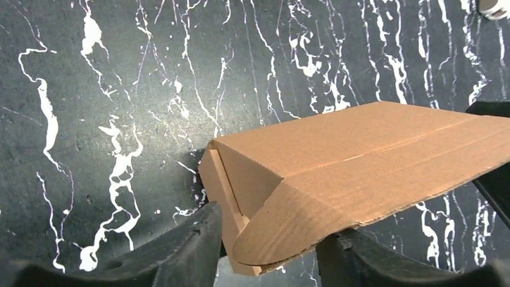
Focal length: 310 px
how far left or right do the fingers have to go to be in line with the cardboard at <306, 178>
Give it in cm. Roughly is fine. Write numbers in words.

Right: two centimetres.

